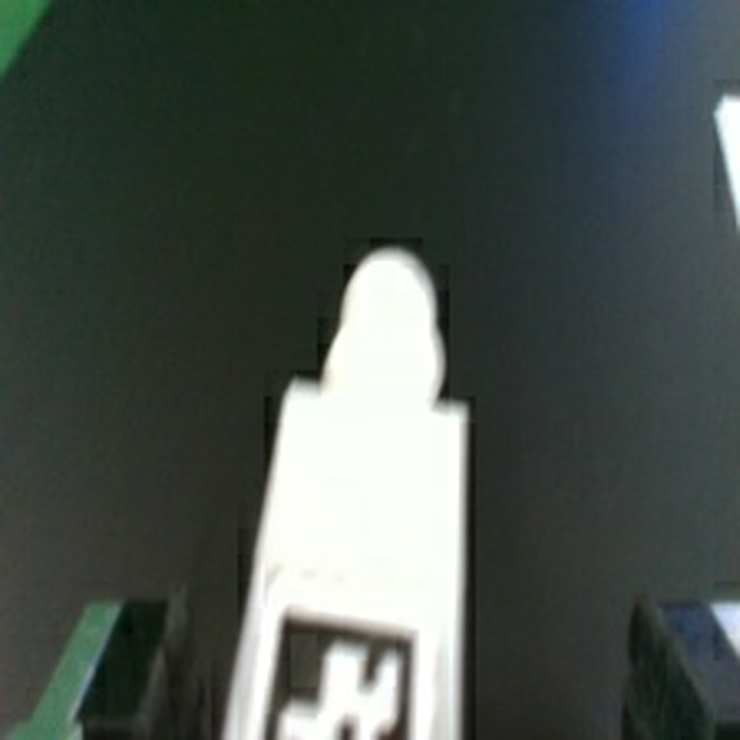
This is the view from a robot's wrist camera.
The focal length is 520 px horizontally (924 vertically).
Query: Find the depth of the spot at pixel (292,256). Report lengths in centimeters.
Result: 14.8
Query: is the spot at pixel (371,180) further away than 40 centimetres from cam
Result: no
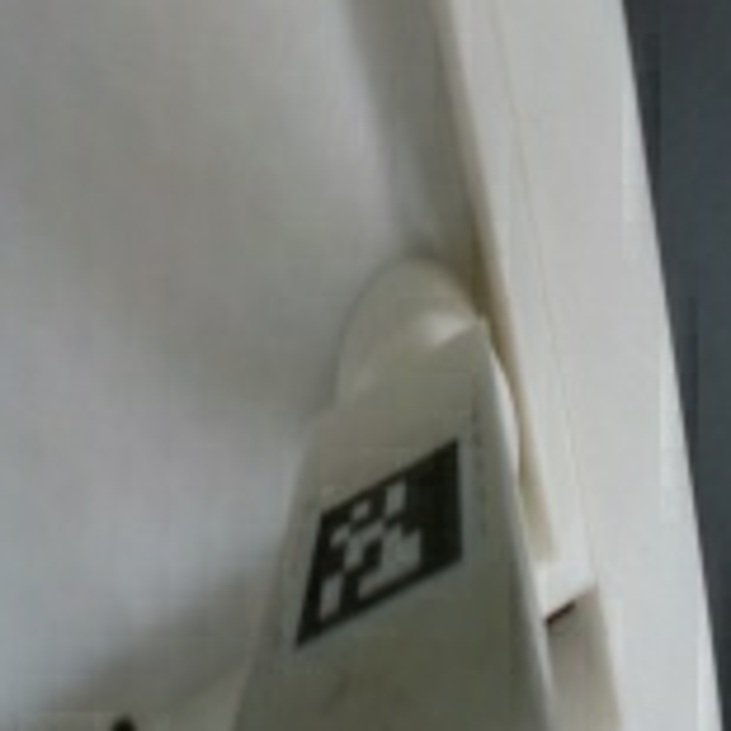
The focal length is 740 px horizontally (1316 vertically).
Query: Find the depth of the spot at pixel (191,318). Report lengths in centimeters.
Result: 15.6
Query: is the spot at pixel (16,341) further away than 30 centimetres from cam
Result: no
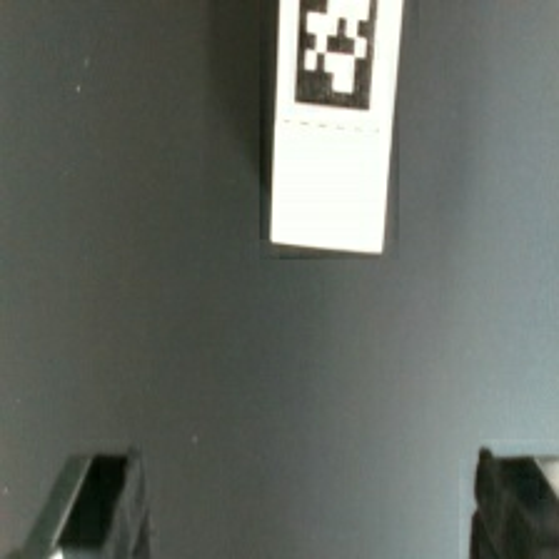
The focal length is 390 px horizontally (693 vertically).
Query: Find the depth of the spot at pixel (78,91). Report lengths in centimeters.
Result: 13.2
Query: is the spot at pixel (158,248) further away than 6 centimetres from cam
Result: yes
